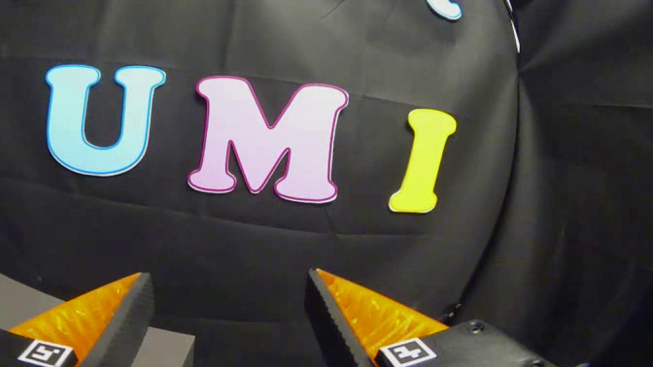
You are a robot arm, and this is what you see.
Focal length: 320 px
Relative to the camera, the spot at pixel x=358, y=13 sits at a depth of 54.1 cm.
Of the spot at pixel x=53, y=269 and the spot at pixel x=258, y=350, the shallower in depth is the spot at pixel x=53, y=269.
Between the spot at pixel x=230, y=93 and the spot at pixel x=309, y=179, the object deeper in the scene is the spot at pixel x=309, y=179.
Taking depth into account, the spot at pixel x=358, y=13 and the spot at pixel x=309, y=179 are 38.3 cm apart.
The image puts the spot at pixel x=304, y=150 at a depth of 56.9 cm.
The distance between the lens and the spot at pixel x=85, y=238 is 50.0 cm.
